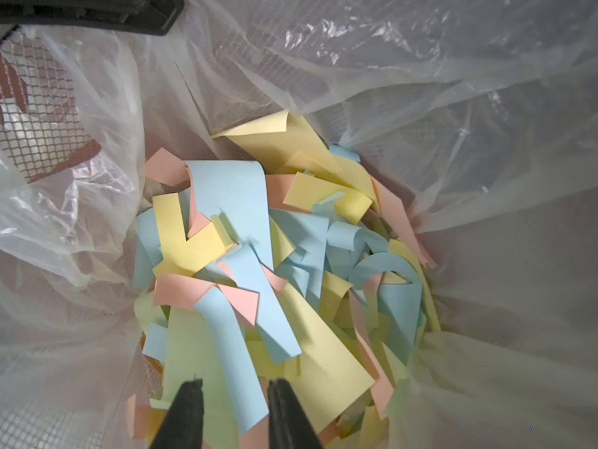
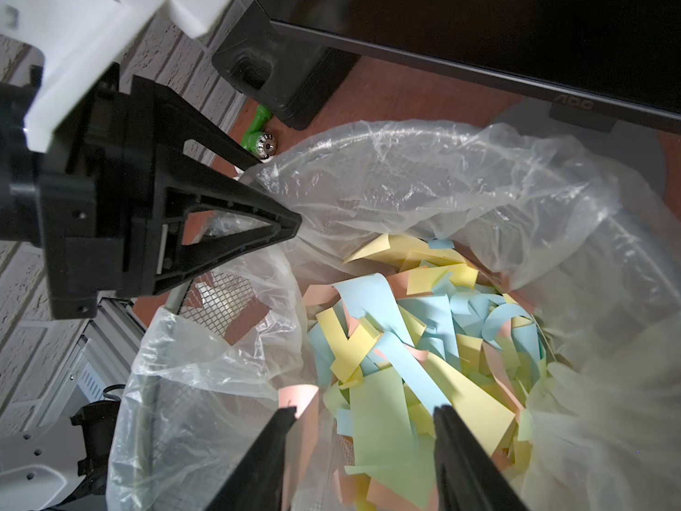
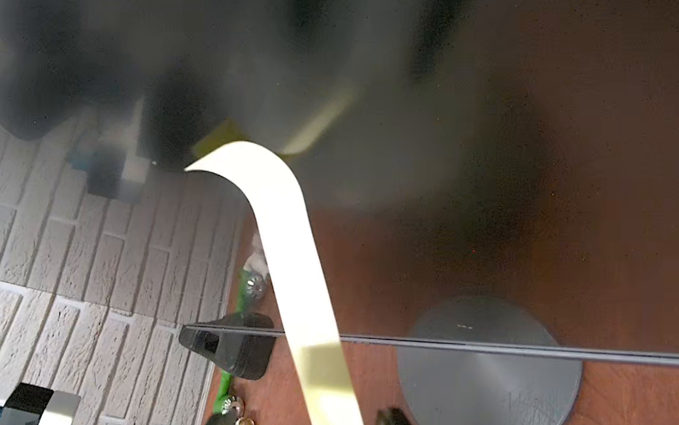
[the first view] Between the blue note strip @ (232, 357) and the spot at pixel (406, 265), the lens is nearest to the blue note strip @ (232, 357).
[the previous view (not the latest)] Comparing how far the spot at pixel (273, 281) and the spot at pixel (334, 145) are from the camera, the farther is the spot at pixel (273, 281).
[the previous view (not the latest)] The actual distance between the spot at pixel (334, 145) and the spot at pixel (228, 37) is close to 53 centimetres.
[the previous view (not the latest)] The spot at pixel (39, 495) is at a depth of 34 centimetres.
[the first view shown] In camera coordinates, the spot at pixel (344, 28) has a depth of 12 centimetres.
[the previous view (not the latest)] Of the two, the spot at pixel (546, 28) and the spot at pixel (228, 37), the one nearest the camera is the spot at pixel (546, 28).
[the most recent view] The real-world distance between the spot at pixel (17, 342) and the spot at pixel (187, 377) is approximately 30 centimetres.
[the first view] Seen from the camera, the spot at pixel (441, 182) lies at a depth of 16 centimetres.
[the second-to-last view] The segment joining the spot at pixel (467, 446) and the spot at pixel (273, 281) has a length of 15 centimetres.
